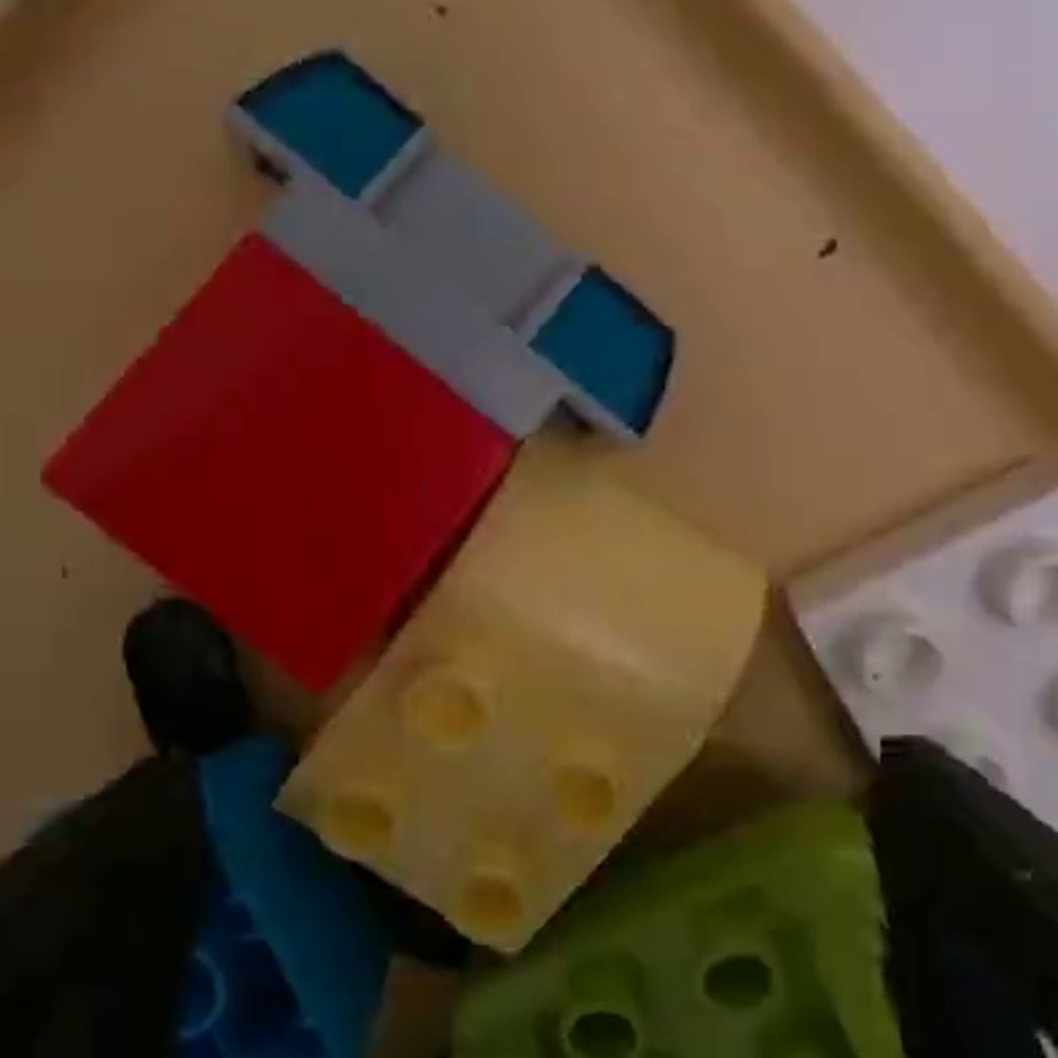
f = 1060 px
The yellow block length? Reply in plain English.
Lengthwise, the yellow block comes in at around 4.9 centimetres.
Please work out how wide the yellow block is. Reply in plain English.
The estimated width of the yellow block is 3.2 centimetres.
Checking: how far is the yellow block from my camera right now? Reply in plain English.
From where the picture was taken, the yellow block is about 10.5 centimetres away.
